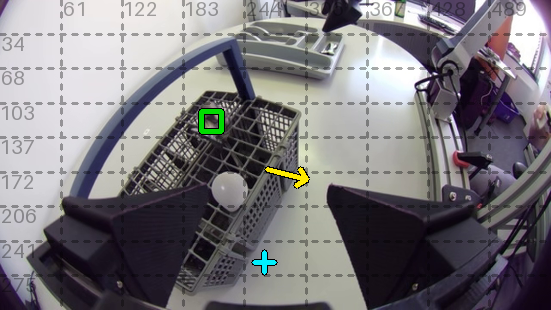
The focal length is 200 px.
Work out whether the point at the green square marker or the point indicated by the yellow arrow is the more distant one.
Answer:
point indicated by the yellow arrow
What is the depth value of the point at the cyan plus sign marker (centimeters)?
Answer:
22.4
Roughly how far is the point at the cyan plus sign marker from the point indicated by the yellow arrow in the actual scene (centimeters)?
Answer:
14.1
